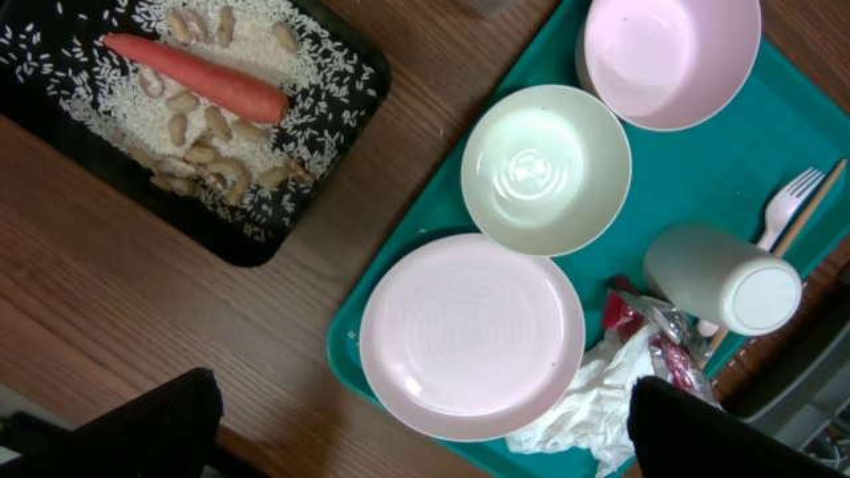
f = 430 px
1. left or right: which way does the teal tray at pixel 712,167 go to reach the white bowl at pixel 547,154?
left
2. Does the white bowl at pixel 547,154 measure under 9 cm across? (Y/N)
N.
